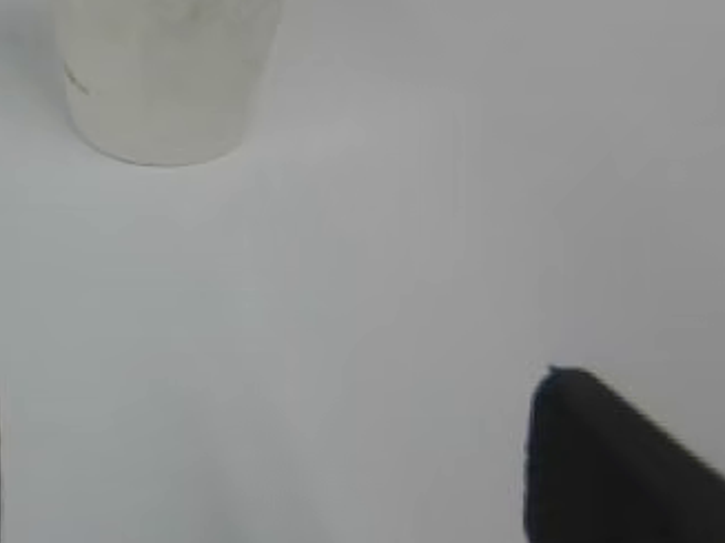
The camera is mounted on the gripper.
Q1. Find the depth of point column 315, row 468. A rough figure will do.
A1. 23 centimetres

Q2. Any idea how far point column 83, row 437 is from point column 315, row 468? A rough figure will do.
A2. 5 centimetres

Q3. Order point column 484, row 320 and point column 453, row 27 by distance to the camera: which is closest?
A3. point column 484, row 320

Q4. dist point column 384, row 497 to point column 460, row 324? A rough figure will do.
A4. 5 centimetres

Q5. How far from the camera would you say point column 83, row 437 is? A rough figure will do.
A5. 23 centimetres

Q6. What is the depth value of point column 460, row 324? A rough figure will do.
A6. 26 centimetres

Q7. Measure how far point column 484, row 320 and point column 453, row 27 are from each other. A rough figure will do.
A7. 13 centimetres

